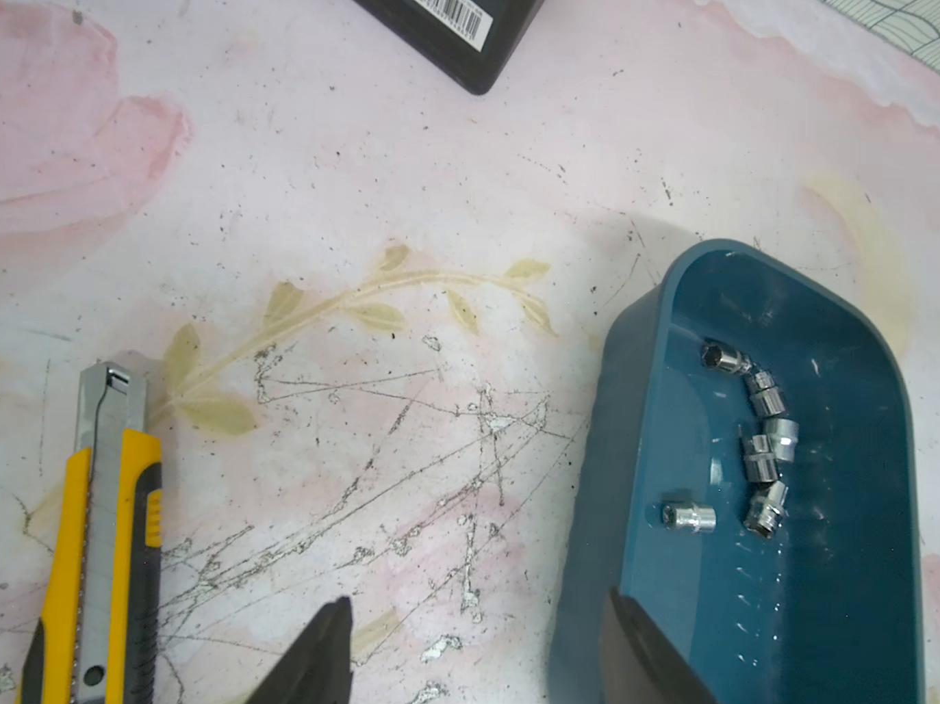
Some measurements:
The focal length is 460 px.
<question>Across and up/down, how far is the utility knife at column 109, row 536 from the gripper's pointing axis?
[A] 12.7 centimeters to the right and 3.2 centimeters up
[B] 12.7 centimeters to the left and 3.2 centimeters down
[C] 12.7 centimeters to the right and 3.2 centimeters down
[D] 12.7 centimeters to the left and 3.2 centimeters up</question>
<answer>B</answer>
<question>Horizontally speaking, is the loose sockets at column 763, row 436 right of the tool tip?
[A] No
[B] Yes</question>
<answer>B</answer>
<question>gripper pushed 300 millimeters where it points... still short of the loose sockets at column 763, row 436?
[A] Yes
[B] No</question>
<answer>B</answer>
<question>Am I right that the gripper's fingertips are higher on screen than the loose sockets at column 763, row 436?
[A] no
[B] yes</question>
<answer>A</answer>
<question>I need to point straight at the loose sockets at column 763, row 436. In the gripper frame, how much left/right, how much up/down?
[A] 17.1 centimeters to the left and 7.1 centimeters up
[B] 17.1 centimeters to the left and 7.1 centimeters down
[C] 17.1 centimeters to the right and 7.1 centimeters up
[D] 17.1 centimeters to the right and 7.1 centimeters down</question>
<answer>D</answer>
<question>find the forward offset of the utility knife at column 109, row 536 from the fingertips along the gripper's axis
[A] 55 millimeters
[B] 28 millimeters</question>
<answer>A</answer>
